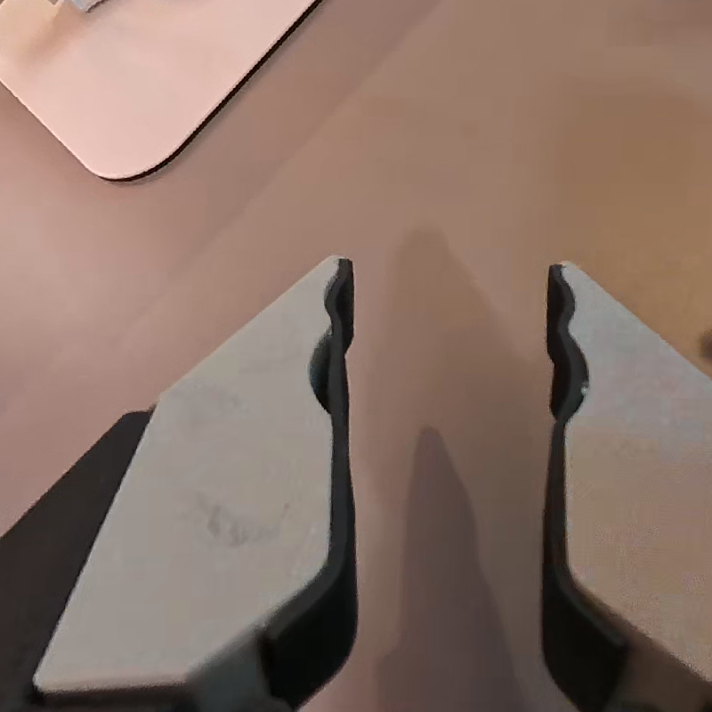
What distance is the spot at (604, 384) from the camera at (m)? The spot at (604, 384) sits about 0.094 metres away.
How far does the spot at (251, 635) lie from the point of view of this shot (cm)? I'd estimate 6.9 centimetres.
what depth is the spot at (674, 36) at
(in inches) Approximately 7.7 inches.
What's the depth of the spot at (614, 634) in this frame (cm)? About 6.6 centimetres from the camera.
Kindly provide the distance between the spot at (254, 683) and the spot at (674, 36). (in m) Around 0.204 metres.
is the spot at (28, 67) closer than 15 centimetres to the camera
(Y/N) N
